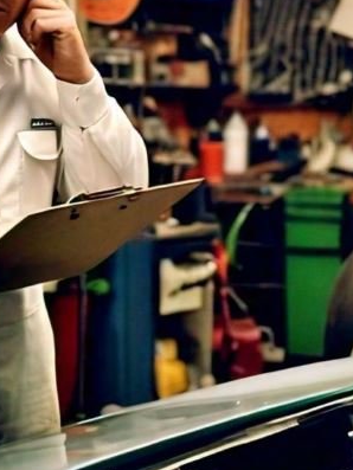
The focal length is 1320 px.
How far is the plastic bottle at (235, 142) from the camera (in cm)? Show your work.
Edges: (235, 109), (235, 175)
True size: about 33.4 cm
Size in the image = 175 - 109 = 66 px
Distance = focal length * true size / size in the image = 1320 * 33.4 / 66 = 668.0 cm
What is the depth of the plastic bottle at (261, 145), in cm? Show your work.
Edges: (260, 119), (259, 163)
True size: about 22.4 cm
Size in the image = sqrt((260 - 259)^2 + (163 - 119)^2) = 44 px
Distance = focal length * true size / size in the image = 1320 * 22.4 / 44 = 672.0 cm
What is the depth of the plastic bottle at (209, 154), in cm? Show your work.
Edges: (211, 118), (211, 182)
True size: about 30.9 cm
Size in the image = 182 - 118 = 64 px
Distance = focal length * true size / size in the image = 1320 * 30.9 / 64 = 637.3 cm
